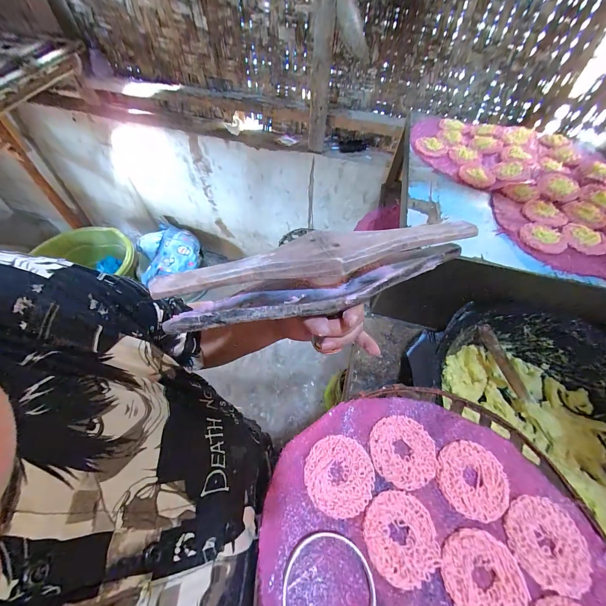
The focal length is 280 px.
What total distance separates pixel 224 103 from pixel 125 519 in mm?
1346

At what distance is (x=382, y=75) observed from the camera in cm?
95.1

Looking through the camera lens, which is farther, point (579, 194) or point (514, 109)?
point (514, 109)

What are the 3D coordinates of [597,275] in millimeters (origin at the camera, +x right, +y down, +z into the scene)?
(522, -48, 490)

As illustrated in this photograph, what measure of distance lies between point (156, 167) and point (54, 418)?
4.807 ft

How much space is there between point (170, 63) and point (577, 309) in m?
1.52

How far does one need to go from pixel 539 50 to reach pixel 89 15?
151.3 centimetres

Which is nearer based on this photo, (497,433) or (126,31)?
(497,433)

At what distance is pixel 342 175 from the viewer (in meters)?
1.13

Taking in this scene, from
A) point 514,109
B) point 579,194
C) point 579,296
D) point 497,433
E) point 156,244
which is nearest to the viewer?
point 497,433

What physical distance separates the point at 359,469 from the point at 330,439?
0.05 m

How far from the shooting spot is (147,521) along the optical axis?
0.603ft

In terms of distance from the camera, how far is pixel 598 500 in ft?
1.44

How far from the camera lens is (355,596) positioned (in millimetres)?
269

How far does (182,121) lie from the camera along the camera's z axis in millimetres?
1168

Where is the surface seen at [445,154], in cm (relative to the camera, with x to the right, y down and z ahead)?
(35.4, -36.8, 68.5)

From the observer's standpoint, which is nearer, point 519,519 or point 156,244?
point 519,519

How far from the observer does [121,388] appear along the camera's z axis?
200mm

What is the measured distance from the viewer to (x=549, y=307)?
525mm

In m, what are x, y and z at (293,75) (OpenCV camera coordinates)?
(-0.035, -0.818, 0.992)

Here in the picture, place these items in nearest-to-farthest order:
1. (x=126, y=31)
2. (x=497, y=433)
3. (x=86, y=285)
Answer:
(x=86, y=285) → (x=497, y=433) → (x=126, y=31)

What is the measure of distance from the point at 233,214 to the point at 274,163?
16.17 inches

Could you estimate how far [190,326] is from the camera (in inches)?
8.48
